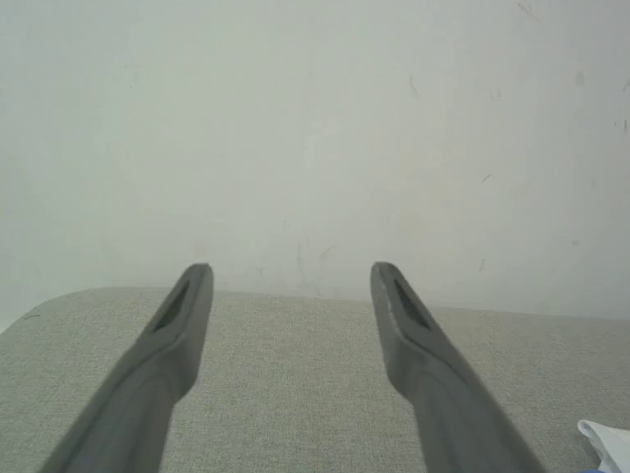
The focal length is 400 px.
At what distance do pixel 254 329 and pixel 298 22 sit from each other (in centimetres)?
33.4

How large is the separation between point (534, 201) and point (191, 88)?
463mm

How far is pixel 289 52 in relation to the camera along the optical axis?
0.454 metres

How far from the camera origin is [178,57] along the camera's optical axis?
1.494ft

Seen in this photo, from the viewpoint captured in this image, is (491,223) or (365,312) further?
(491,223)

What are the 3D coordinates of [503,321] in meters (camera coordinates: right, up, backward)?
(0.195, -0.088, -0.427)

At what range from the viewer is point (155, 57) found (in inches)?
17.92

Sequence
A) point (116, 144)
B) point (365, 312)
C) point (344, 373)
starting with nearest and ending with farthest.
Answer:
point (344, 373) < point (365, 312) < point (116, 144)

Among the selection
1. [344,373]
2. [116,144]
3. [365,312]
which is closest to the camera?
[344,373]

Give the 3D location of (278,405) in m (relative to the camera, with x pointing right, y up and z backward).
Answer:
(-0.027, -0.122, -0.299)

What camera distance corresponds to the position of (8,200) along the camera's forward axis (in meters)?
0.544

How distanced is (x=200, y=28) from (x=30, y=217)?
1.193ft

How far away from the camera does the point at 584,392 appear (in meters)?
0.328

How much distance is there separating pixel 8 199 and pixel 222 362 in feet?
1.428

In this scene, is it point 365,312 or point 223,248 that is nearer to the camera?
point 365,312

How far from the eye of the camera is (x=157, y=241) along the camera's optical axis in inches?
22.44

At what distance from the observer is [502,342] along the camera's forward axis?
38.8cm

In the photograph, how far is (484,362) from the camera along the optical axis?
354 millimetres

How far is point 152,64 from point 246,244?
25.7cm

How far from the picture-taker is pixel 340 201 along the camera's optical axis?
537 mm

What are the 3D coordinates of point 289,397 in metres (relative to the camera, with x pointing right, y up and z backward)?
(-0.020, -0.120, -0.305)

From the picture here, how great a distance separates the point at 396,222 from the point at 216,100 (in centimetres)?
28.1

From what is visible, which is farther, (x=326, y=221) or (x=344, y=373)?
(x=326, y=221)
